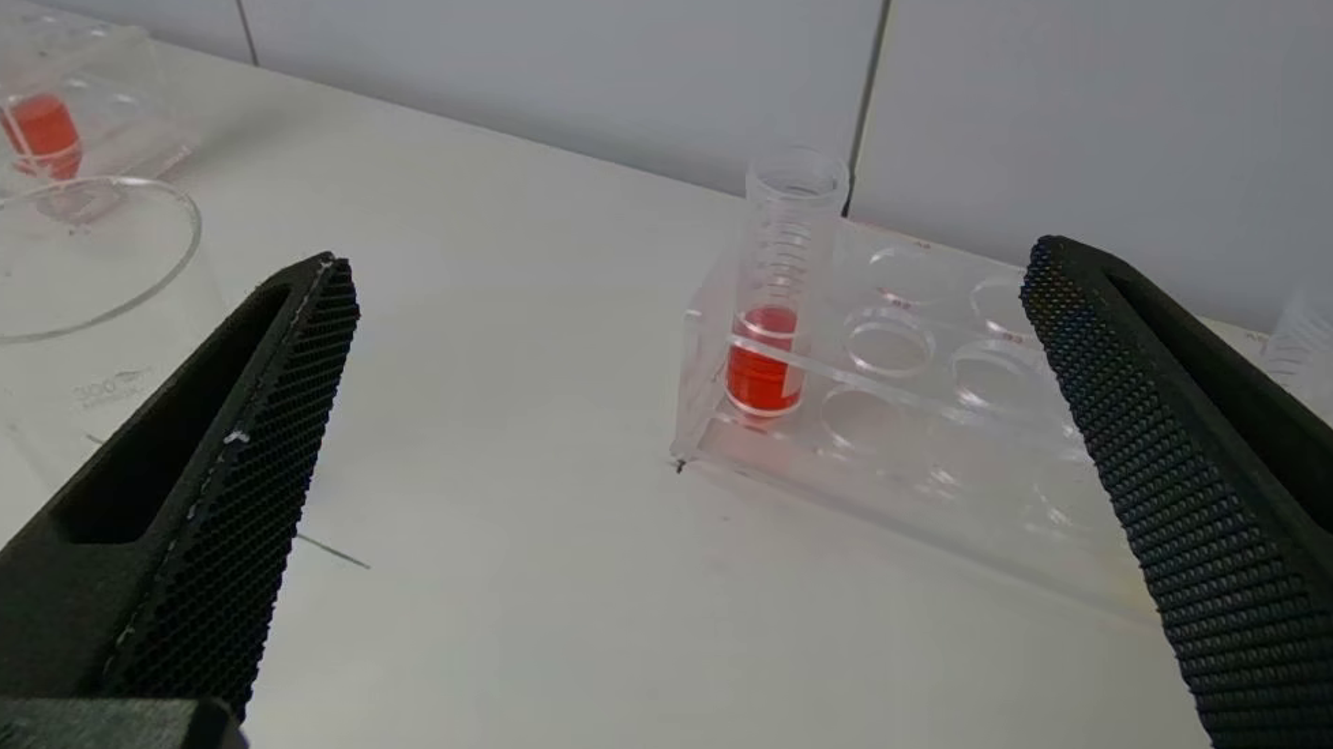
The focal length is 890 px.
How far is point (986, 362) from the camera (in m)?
0.298
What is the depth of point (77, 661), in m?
0.065
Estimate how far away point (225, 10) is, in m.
0.572
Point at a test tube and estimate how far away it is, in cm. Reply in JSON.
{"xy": [799, 180], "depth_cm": 28.0}
